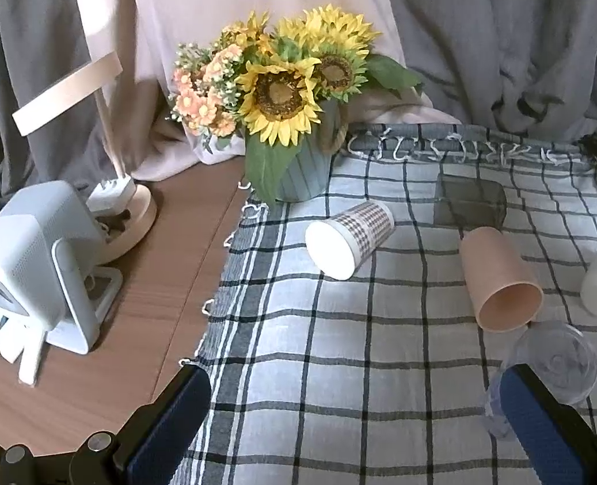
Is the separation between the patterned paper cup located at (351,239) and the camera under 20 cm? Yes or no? No.
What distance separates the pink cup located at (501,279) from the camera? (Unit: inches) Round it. Approximately 11 in.
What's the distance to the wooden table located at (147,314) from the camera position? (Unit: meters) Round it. Looks like 0.43 m.
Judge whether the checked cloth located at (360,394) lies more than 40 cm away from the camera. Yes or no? No.
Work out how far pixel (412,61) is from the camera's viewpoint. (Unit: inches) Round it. That's 21 in.
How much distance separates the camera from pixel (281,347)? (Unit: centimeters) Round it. Pixel (281,347) sits about 36 cm away.
